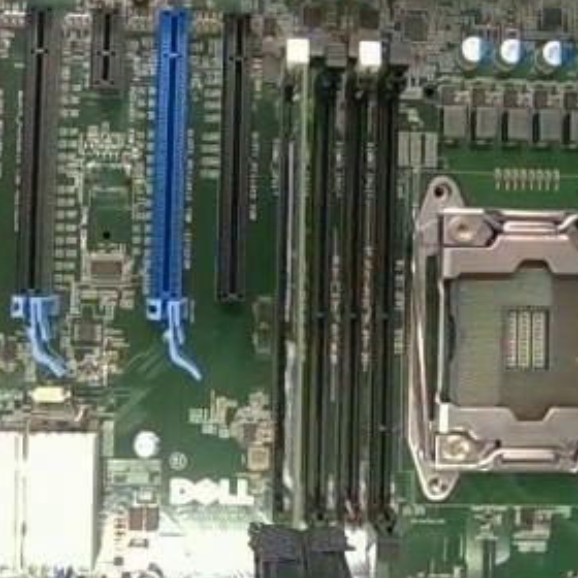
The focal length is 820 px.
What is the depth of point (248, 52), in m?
0.26
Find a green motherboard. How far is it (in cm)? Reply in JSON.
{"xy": [205, 446], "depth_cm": 25.9}
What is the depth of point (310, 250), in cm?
26.2
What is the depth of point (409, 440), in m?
0.26
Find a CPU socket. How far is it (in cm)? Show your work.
Position in the image: (525, 300)
Edges: (528, 211), (528, 471)
Apparent size = 471 − 211 = 260 px
Physical size ≈ 8.3 cm
Distance from the camera = focal length × physical size / apparent size = 820 × 8.3 / 260 = 26.2 cm
